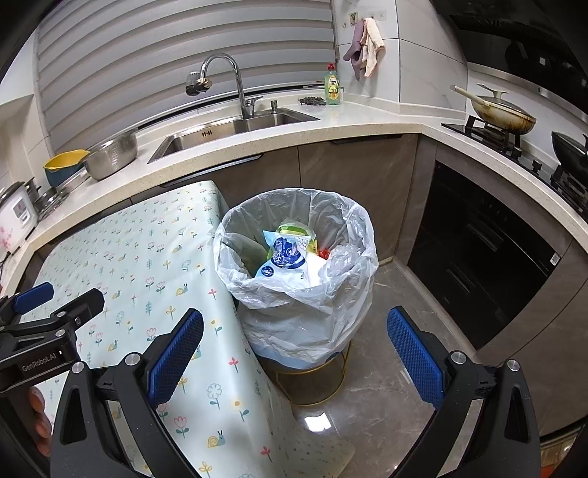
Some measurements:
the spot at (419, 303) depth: 100.8 centimetres
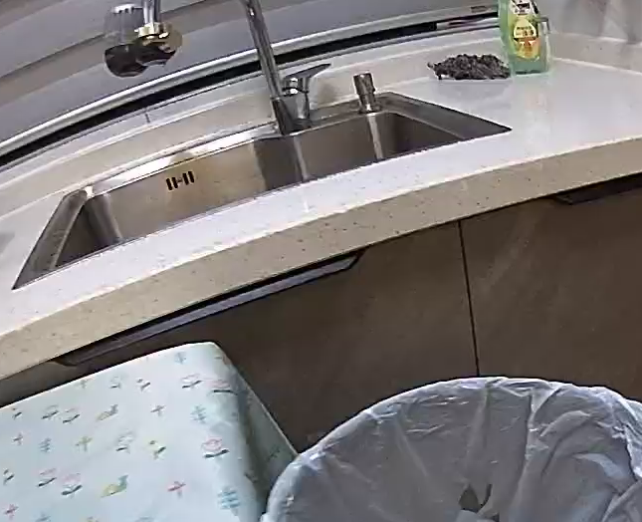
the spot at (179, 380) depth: 48.1 centimetres
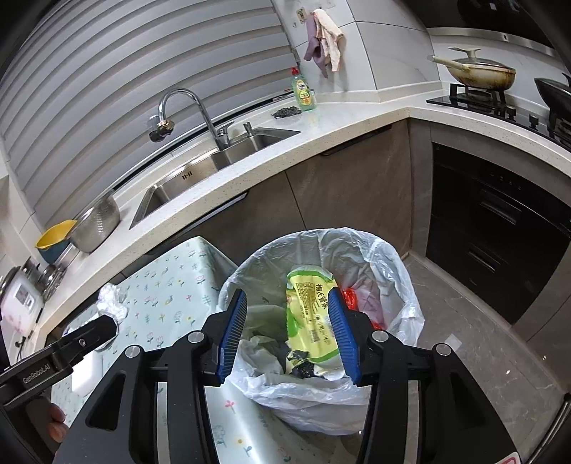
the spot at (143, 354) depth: 6.2 centimetres
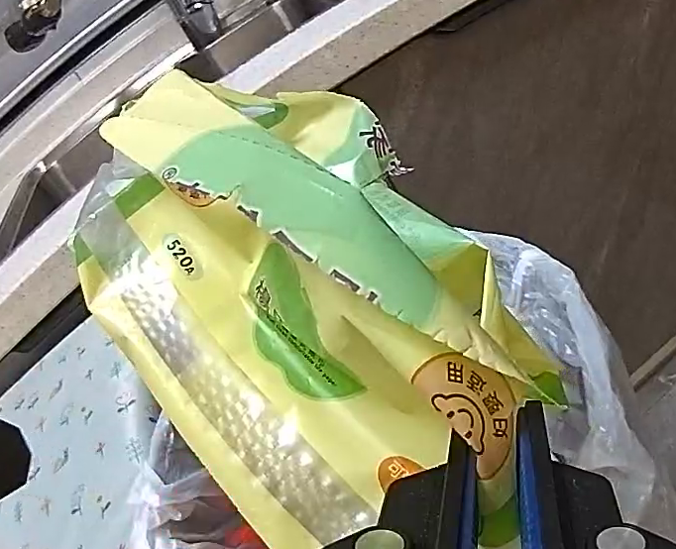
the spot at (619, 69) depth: 64.8 centimetres
